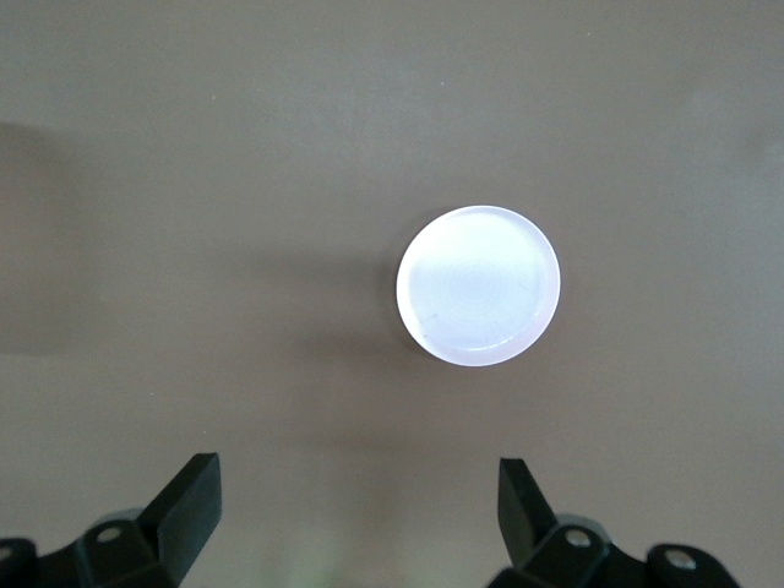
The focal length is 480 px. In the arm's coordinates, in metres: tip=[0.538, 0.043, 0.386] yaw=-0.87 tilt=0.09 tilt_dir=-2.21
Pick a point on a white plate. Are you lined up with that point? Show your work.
White plate: at (480, 275)
Going straight down, the gripper lands at: (375, 278)
Gap right in the picture ≈ 0.120 m
Gap up in the picture ≈ 0.003 m
Picture right, in the arm's axes = (cos(yaw), sin(yaw)) = (cos(-0.87), sin(-0.87)) = (0.645, -0.764)
Picture up, in the arm's axes = (-sin(yaw), cos(yaw)) = (0.764, 0.645)
Move = gap right · picture right + gap up · picture up = 0.120 · (0.645, -0.764) + 0.003 · (0.764, 0.645) = (0.080, -0.090) m
New position = tip + move = (0.538, 0.043) + (0.080, -0.090) = (0.618, -0.047) m
Distance to move = √(0.080² + (-0.090)²) = 0.120 m
Lined up (within 0.02 m)? 0.120 ≥ 0.02, so no
